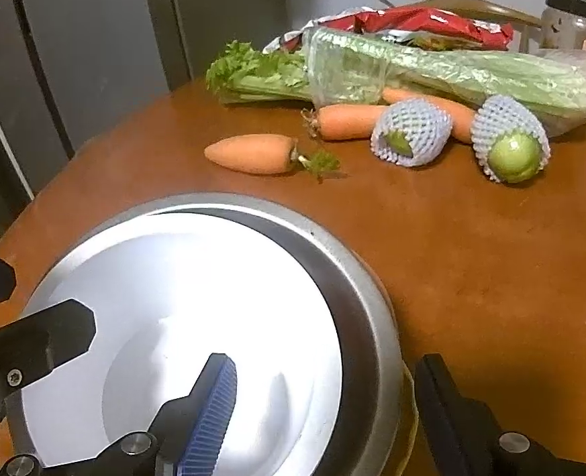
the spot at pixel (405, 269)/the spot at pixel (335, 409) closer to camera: the spot at pixel (335, 409)
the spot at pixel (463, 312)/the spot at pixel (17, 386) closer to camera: the spot at pixel (17, 386)
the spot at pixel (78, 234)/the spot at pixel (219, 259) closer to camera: the spot at pixel (219, 259)
